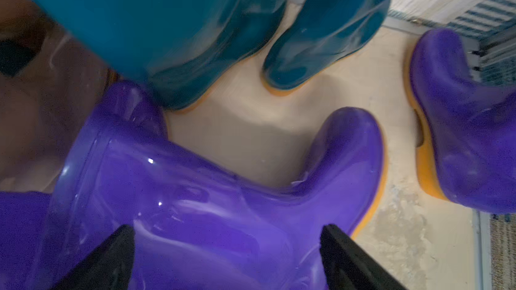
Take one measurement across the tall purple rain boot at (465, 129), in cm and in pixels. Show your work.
Physical size: about 19.4 cm
Edge pixels: (465, 57), (465, 205)
Size in the image = 205 - 57 = 148 px
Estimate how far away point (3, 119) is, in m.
0.142
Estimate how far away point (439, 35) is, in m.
0.305
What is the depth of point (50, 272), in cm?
10.6
